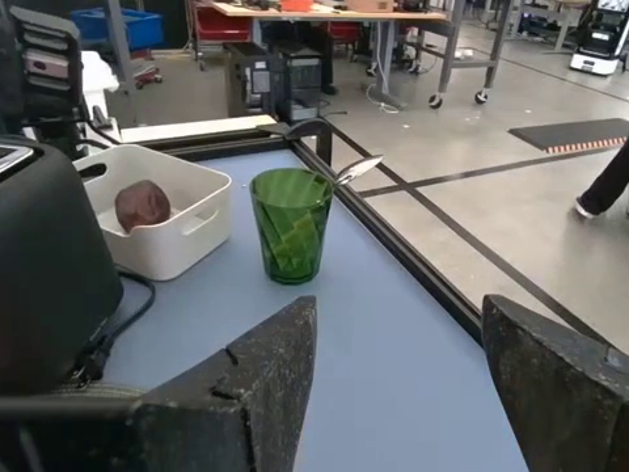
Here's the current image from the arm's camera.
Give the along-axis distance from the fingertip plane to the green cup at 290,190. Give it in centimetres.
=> 37.4 centimetres
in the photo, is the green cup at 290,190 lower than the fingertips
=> no
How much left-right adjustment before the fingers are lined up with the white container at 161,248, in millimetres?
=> left 216 millimetres
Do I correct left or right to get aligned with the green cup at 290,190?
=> left
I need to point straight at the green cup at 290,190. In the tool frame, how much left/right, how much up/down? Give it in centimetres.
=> left 8.9 centimetres, down 6.3 centimetres
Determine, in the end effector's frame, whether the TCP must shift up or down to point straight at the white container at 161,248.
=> down
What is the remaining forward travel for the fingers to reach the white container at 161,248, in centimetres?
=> 31.0 centimetres
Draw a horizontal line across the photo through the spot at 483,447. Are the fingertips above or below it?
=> above
